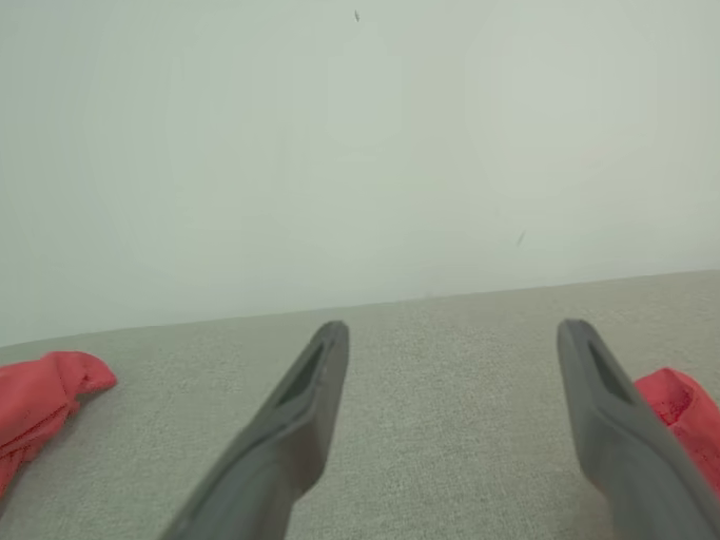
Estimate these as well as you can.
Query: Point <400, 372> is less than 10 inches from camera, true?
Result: no
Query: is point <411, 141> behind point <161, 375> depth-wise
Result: yes
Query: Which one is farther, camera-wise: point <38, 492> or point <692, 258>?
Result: point <692, 258>
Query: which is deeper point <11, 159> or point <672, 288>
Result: point <11, 159>
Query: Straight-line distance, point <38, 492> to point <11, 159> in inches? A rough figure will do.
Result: 16 inches
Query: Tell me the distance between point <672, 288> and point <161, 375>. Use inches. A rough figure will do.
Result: 17 inches
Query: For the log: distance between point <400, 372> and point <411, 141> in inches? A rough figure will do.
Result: 13 inches
